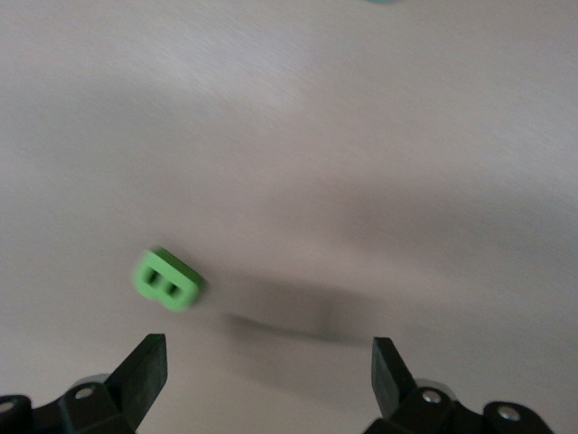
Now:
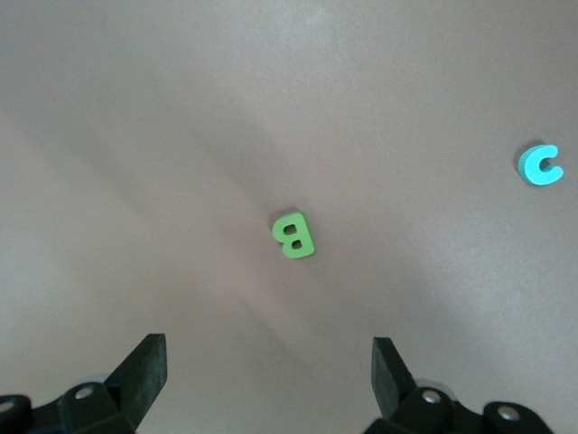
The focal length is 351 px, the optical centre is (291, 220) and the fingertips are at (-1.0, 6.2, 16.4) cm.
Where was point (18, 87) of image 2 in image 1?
out of view
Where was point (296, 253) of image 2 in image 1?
[180, 302]
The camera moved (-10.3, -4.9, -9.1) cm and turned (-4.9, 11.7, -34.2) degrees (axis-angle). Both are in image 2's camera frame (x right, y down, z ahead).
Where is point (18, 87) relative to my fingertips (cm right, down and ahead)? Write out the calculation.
In image 1: out of view, so can't triangulate
Depth ≈ 25.0 cm
Right of the camera ≈ -19.7 cm
Down from the camera ≈ -9.6 cm
From the fingertips = (right, down, depth) - fingertips = (-19.7, -9.6, 25.0) - (-1.0, 6.2, 16.4) = (-18.7, -15.8, 8.6) cm
Would closing now pinch that exact spot? no
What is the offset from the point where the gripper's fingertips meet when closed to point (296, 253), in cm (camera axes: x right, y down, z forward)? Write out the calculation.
In image 1: (180, 302)
Lens distortion: small
With the camera's turn undone = (180, 302) rotated by (4.9, -11.7, 34.2) degrees = (78, 174)
Shift in x = 78 - 296 = -218 px
Pixels from centre = 78 - 291 = -213 px
Depth = (focal length * move right - pixels from centre * move ahead) / shift = (351 * (-10.3) - (-213) * (-9.1)) / (-218) = (-3615.3 - 1938.3) / (-218) = -5553.6 / (-218) = 25.5 cm
Right of the camera = (x - centre x) * depth / focal length = (296 - 291) * 25.5 / 351 = 0.4 cm
Down from the camera = (y - centre y) * depth / focal length = (253 - 220) * 25.5 / 351 = 2.4 cm
From the fingertips = (right, down, depth) - fingertips = (0.4, 2.4, 25.5) - (-1.0, 6.2, 16.4) = (1.4, -3.8, 9.1) cm
Would closing now pinch that exact spot? no
